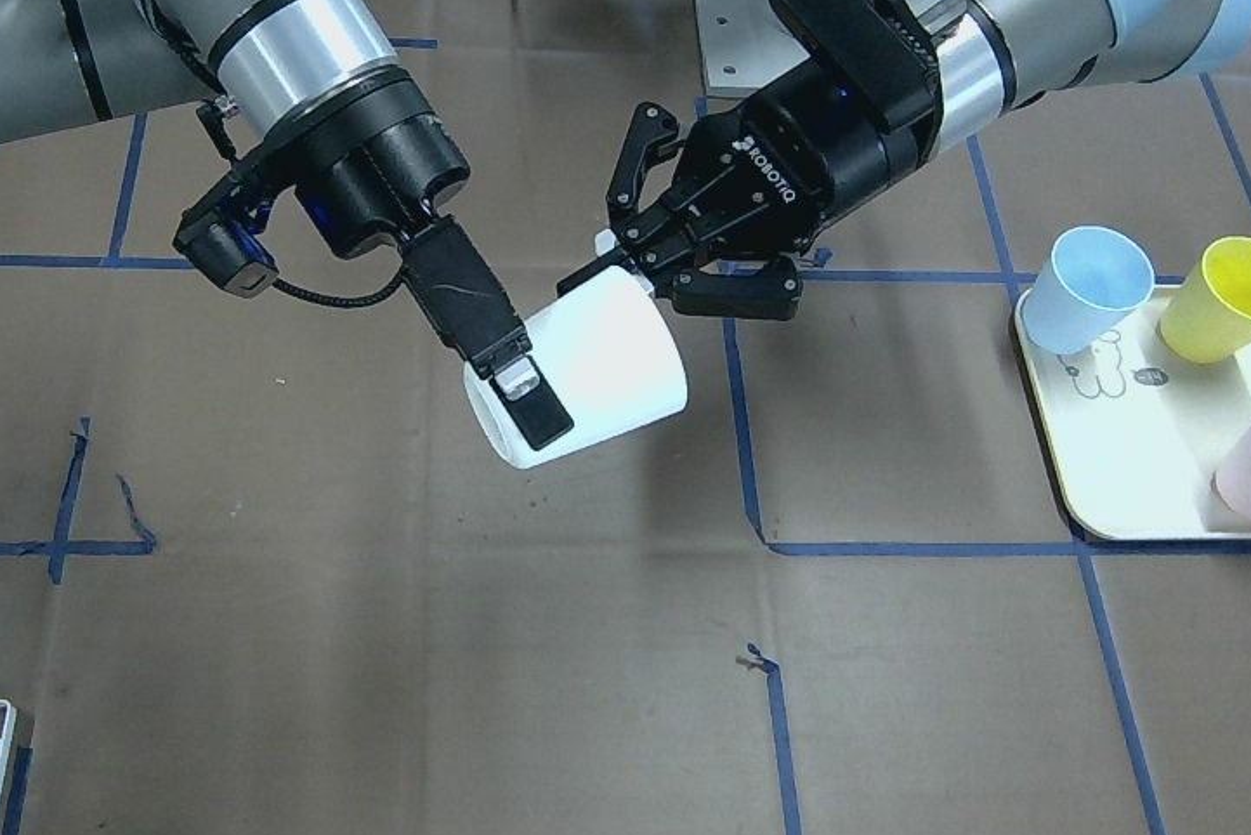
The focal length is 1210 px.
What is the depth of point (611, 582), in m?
0.844
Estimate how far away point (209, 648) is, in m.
0.811
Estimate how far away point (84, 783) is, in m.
0.766
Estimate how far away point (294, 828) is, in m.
0.756
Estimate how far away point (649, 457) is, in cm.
89.7
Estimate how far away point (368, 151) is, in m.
0.524
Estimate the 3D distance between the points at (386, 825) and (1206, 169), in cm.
88.0
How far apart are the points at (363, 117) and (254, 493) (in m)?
0.414
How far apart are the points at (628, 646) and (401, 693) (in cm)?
15.8
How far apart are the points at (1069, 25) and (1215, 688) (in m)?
0.511
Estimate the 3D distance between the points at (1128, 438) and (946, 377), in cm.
14.0
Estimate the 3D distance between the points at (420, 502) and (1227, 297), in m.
0.625
